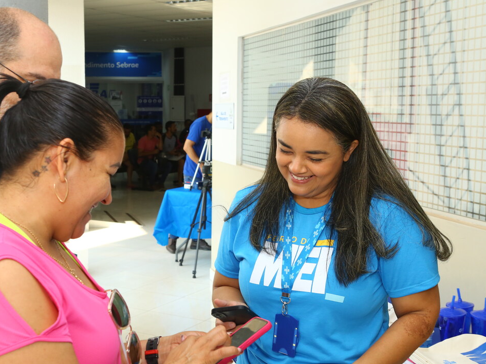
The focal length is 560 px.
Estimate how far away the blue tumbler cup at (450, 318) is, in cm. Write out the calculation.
Edges: (454, 295), (449, 338)
Physical size ≈ 15.5 cm
Size in pixels = √((454 - 449)² + (338 - 295)²) = 43 px
Distance from the camera = focal length × physical size / size in pixels = 560 × 15.5 / 43 = 201.9 cm
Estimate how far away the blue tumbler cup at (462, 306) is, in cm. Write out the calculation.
Edges: (457, 288), (468, 332)
Physical size ≈ 17.1 cm
Size in pixels = √((468 - 457)² + (332 - 288)²) = 45 px
Distance from the camera = focal length × physical size / size in pixels = 560 × 17.1 / 45 = 212.8 cm
